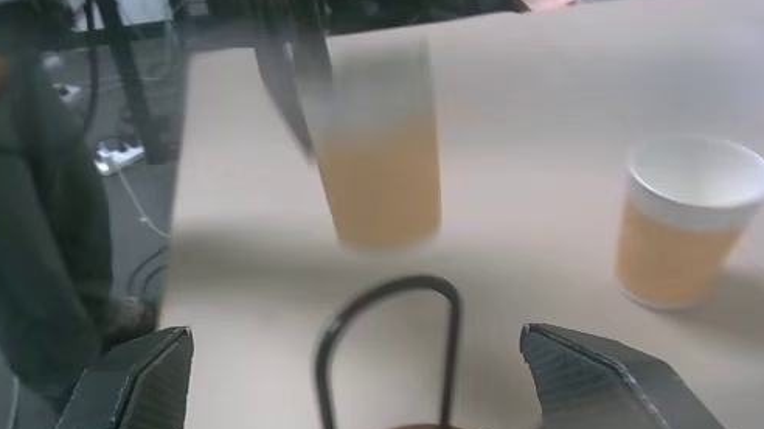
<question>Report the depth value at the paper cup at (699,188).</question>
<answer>approx. 0.351 m</answer>
